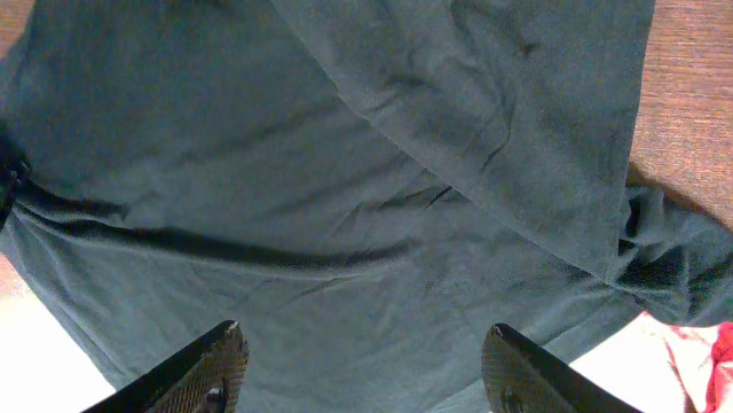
Query: I want to know how far the dark cloth at x=329, y=173 is from the camera.
Result: 12 inches
Query: Is the dark cloth at x=329, y=173 further left than the gripper is?
Result: yes
